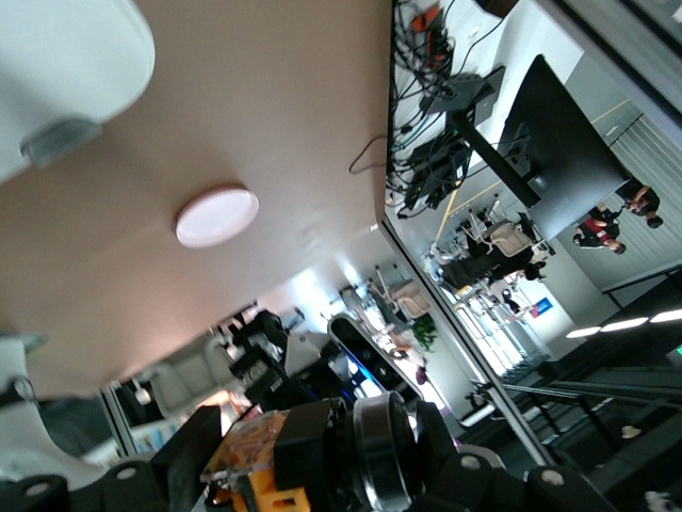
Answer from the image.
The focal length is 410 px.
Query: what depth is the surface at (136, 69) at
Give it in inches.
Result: 13.8 inches
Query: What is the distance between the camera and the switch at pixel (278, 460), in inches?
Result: 4.9 inches
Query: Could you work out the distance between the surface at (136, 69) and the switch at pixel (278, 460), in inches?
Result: 13.9 inches
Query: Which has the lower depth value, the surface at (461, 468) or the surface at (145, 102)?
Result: The surface at (461, 468)
